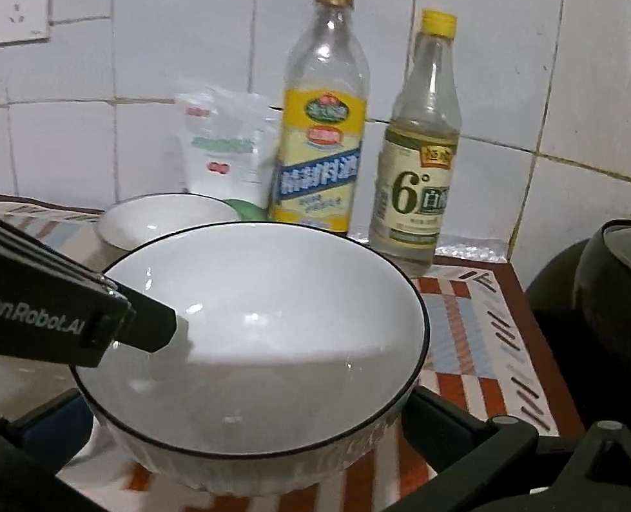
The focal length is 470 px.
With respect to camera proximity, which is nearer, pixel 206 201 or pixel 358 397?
pixel 358 397

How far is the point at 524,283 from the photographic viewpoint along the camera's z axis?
0.528 metres

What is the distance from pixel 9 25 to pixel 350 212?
1.464ft

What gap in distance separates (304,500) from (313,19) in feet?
1.357

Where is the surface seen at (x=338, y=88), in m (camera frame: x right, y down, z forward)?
(0.023, -0.146, 0.403)

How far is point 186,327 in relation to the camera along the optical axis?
0.548ft

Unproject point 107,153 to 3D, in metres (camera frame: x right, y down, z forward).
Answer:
(-0.231, -0.119, 0.497)

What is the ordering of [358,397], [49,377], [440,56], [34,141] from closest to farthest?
[358,397]
[49,377]
[440,56]
[34,141]

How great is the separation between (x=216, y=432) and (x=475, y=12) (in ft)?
1.485

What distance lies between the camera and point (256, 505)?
0.666 feet

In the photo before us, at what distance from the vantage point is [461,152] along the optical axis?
478 mm

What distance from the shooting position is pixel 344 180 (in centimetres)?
43.5

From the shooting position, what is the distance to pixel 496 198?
49.4 centimetres

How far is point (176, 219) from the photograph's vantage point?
417 mm

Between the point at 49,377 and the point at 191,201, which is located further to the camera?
the point at 191,201

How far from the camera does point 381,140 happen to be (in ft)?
1.563

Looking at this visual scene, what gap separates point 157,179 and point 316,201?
0.190m

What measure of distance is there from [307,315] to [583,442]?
0.112 meters

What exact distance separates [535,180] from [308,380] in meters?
0.423

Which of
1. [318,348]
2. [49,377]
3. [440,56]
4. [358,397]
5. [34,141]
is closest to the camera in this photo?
[358,397]

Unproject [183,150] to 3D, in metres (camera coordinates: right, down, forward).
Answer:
(-0.133, -0.110, 0.470)

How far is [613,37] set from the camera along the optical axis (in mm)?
410

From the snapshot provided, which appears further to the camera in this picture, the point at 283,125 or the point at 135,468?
the point at 283,125
